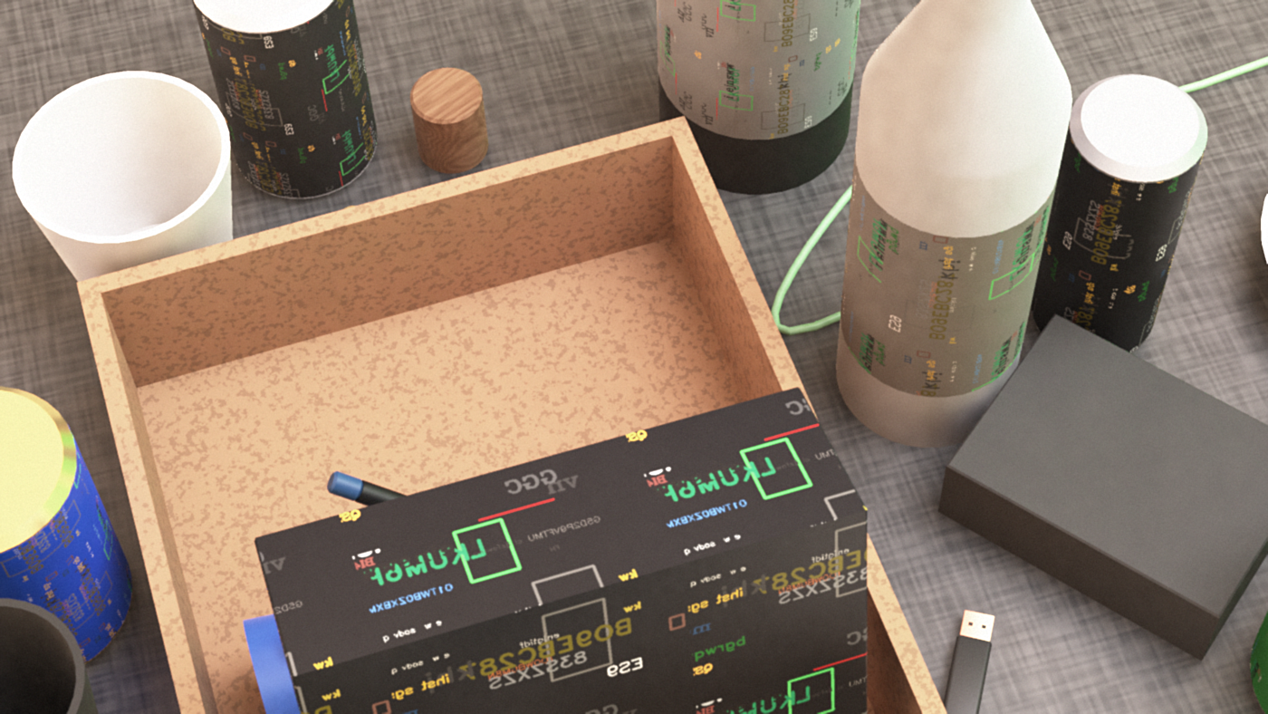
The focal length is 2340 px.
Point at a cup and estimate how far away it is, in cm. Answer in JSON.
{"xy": [126, 172], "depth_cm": 102.4}
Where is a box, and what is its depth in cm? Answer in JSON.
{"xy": [1119, 485], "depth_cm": 92.6}
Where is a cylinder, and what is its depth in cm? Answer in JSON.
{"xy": [449, 120], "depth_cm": 103.5}
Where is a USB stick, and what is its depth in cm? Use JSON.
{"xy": [969, 664], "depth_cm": 91.8}
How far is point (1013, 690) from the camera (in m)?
0.921
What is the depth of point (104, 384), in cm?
92.0
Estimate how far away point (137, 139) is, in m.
1.012
